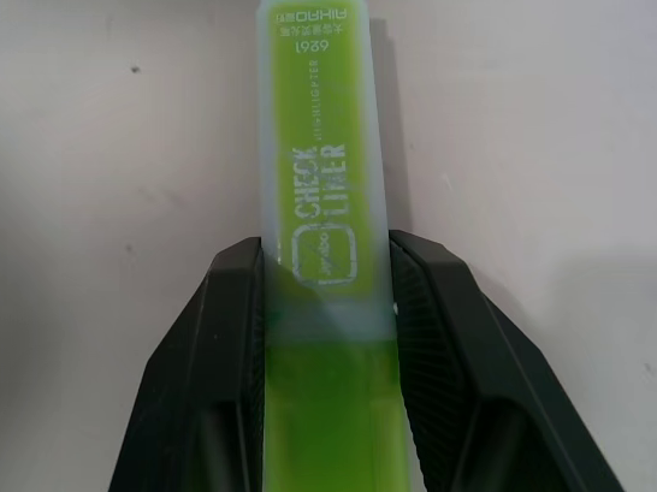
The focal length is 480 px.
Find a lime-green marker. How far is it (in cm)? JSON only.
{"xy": [336, 434], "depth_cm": 8.0}
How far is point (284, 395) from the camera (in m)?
0.08
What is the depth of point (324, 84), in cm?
9.5
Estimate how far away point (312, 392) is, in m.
0.08
